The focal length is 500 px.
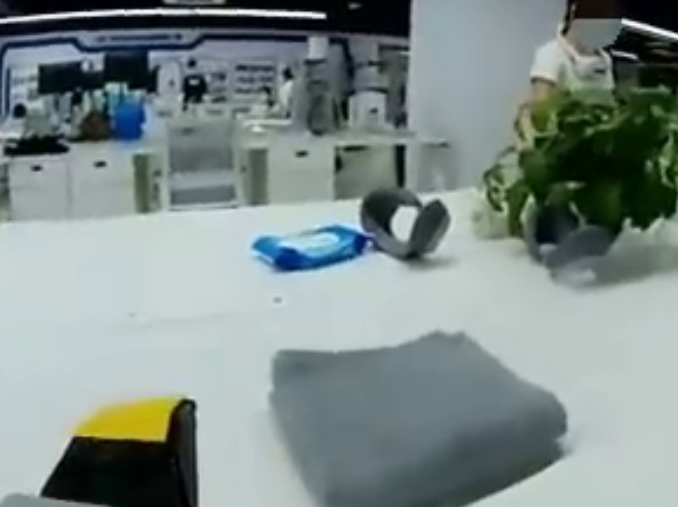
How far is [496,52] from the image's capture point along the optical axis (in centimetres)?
319.5

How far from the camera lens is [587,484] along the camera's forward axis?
290 millimetres

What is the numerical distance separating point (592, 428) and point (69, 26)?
22.823ft

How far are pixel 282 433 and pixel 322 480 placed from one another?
8.3 centimetres

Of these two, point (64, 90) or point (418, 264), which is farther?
point (64, 90)

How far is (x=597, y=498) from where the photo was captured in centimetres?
27.5

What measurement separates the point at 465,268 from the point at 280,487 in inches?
20.30

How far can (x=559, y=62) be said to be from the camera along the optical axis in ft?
5.143

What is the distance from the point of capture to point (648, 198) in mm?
675

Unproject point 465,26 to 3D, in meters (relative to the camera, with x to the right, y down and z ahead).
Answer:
(0.854, -1.618, 3.212)

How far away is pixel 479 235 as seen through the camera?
0.906m

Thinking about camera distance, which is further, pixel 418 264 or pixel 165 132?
pixel 165 132

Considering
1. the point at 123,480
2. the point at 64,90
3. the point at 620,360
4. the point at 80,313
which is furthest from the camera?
the point at 64,90

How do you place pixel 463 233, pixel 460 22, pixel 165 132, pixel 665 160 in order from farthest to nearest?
pixel 460 22 → pixel 165 132 → pixel 463 233 → pixel 665 160

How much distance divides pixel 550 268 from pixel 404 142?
2721 millimetres

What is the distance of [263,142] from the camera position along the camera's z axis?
303.1cm

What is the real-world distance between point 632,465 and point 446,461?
13.9 cm

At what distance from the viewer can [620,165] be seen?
66.6cm

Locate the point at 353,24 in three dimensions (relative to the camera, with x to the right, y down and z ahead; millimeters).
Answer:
(69, -2863, 5865)

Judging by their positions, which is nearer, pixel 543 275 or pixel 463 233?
pixel 543 275

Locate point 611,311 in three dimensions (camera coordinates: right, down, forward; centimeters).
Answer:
(33.8, 8.2, 56.2)

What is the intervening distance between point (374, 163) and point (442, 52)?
1081mm

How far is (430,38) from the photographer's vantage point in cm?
370.4
